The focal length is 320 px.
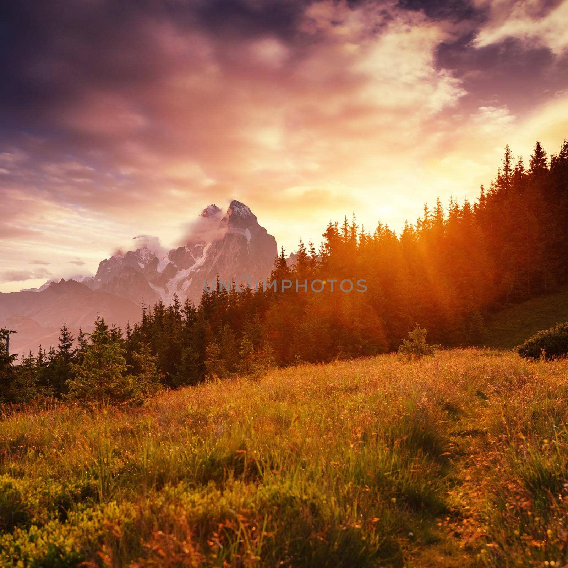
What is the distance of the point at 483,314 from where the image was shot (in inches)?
1678

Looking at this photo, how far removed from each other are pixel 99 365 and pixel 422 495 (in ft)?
30.9

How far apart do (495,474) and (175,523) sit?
326 cm

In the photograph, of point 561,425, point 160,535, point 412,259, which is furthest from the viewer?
point 412,259

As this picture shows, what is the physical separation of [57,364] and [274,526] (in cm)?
5600

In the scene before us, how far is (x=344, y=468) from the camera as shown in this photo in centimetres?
337

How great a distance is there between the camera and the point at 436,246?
47.5m

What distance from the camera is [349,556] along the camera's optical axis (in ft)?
8.10

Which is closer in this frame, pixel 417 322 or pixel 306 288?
pixel 417 322

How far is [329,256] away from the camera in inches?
2031

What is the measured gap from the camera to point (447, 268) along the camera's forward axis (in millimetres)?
45750

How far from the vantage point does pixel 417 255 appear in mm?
45562

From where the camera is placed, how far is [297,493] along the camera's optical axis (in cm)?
291

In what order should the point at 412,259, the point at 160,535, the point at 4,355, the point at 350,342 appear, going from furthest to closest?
1. the point at 412,259
2. the point at 350,342
3. the point at 4,355
4. the point at 160,535

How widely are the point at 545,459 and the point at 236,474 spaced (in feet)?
10.6

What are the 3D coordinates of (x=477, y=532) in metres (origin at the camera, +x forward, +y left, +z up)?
(2.69, -1.62, -2.08)

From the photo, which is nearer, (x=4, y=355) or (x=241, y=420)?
(x=241, y=420)

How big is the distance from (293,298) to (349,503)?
4682 cm

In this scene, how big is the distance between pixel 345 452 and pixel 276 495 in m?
1.01

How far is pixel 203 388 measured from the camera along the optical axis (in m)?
10.6

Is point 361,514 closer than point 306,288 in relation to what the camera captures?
Yes

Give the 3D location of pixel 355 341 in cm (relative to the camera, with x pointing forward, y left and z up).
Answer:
(3756, -839, -669)

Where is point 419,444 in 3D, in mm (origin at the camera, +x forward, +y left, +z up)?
(4391, -1847, -2196)
